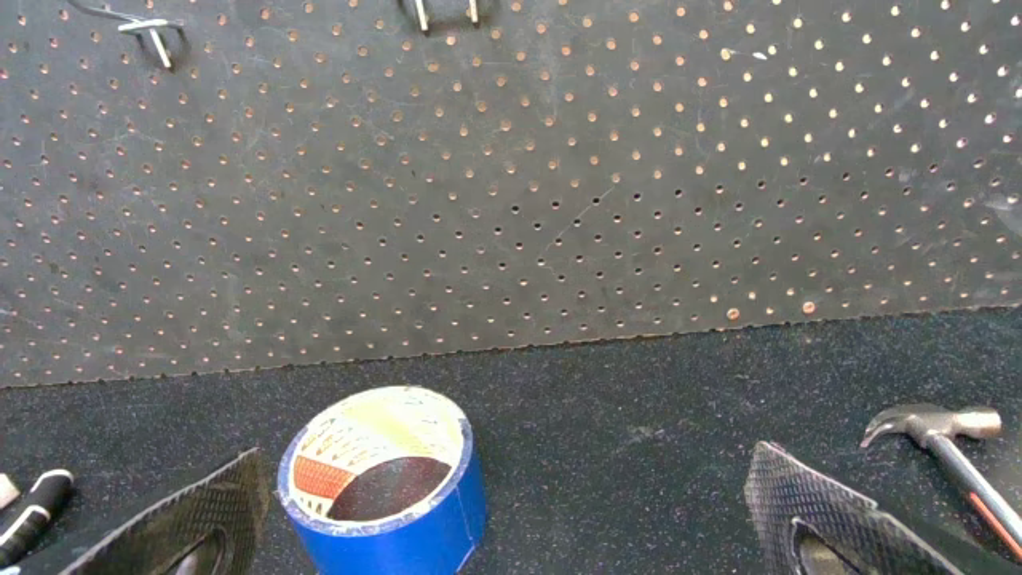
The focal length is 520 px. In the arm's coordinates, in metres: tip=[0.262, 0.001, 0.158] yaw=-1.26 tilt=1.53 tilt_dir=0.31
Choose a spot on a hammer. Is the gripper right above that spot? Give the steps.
Hammer: at (942, 440)
Going straight down, the gripper lands: below the image
Offset right in the image ≈ 0.197 m
Offset up in the image ≈ 0.116 m
Image right, in the arm's axes = (cos(yaw), sin(yaw)) = (cos(-1.26), sin(-1.26)) = (0.306, -0.952)
Image up, in the arm's axes = (-sin(yaw), cos(yaw)) = (0.952, 0.306)
Move = offset right × image right + offset up × image up = 0.197 × (0.306, -0.952) + 0.116 × (0.952, 0.306) = (0.171, -0.152) m
Target = tip + move = (0.262, 0.001) + (0.171, -0.152) = (0.433, -0.151) m
Distance to move = √(0.171² + (-0.152)²) = 0.229 m
Lined up (within 0.02 m)? 0.229 ≥ 0.02, so no
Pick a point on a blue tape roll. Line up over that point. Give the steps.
Blue tape roll: at (385, 481)
Going straight down, the gripper lands: below the image
Offset right in the image ≈ -0.088 m
Offset up in the image ≈ 0.125 m
Image right, in the arm's axes = (cos(yaw), sin(yaw)) = (cos(-1.26), sin(-1.26)) = (0.306, -0.952)
Image up, in the arm's axes = (-sin(yaw), cos(yaw)) = (0.952, 0.306)
Move = offset right × image right + offset up × image up = -0.088 × (0.306, -0.952) + 0.125 × (0.952, 0.306) = (0.092, 0.122) m
Target = tip + move = (0.262, 0.001) + (0.092, 0.122) = (0.354, 0.123) m
Distance to move = √(0.092² + 0.122²) = 0.153 m
Already lined up (within 0.02 m)? 0.153 ≥ 0.02, so no
